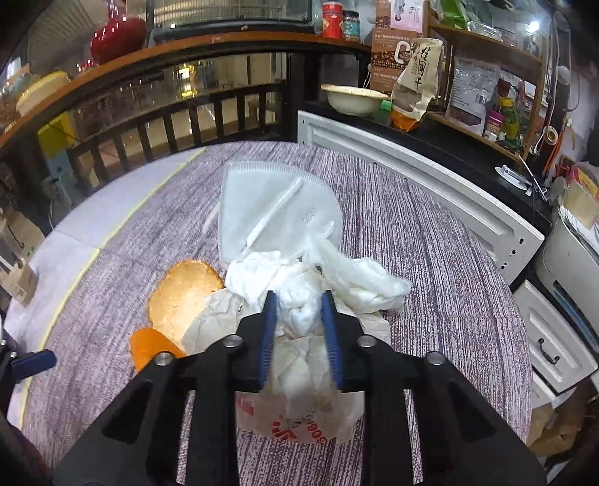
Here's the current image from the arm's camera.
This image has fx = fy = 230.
**The table located at (431,262) is how far from the camera?
Options: 227 millimetres | 117 millimetres | 61 millimetres**
227 millimetres

**Check which of the crumpled white tissue located at (299,295) and the orange peel located at (184,295) is farther from the camera.
Options: the crumpled white tissue | the orange peel**
the orange peel

**How far from the camera would you say the spot at pixel (123,353) is?
Options: 308 millimetres | 144 millimetres**
144 millimetres

**How far does the camera sit from the spot at pixel (173,271)?
Options: 158 millimetres | 30 millimetres | 53 millimetres | 91 millimetres**
158 millimetres

**For this image, is the camera closer to the spot at pixel (434,210) or not, when compared with the spot at pixel (346,46)?
Options: No | Yes**
Yes

